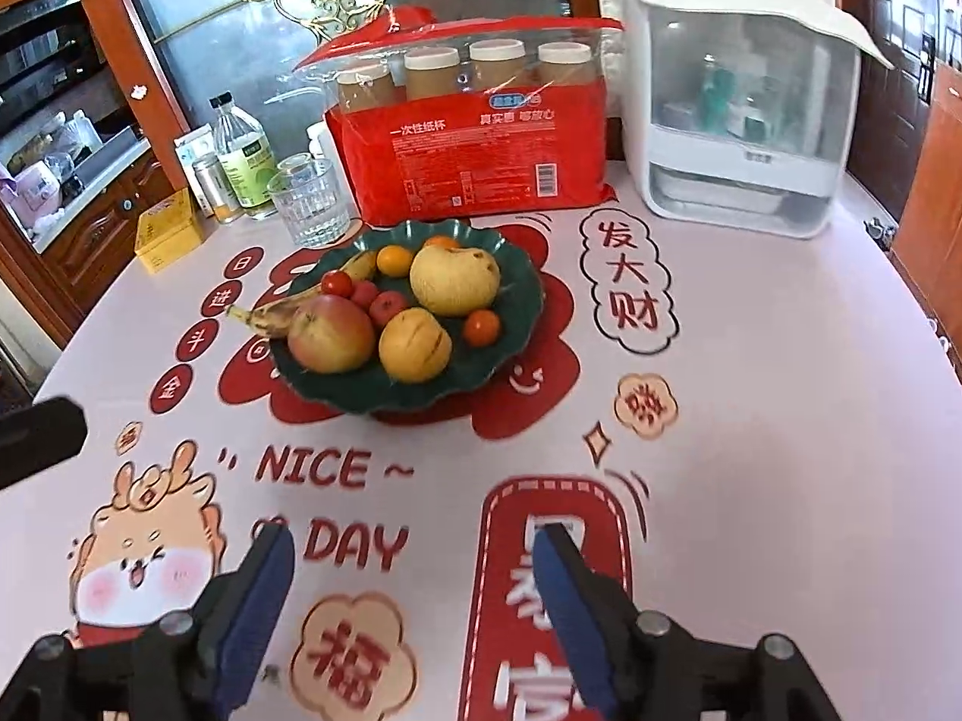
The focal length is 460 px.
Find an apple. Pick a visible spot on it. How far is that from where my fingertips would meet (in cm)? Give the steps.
Where the fingertips would meet: at (416, 537), depth: about 12.9 cm
Apple: at (333, 337), depth: about 33.7 cm
Ahead = object depth - fingertip depth = 33.7 - 12.9 = 20.8 cm
Right of the fingertips: about -6.0 cm
Down from the fingertips: about -9.0 cm
Straight-line distance = sqrt(ahead^2 + right^2 + down^2) = sqrt(20.8^2 + (-6.0)^2 + (-9.0)^2) = 23.4 cm
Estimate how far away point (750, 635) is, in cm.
19.8
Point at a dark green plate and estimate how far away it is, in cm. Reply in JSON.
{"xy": [363, 392], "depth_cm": 35.2}
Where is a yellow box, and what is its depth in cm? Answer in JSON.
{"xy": [168, 228], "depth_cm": 58.0}
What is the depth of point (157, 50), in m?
0.472
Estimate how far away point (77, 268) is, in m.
1.154
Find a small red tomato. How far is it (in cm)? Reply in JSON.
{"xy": [337, 283], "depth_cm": 37.6}
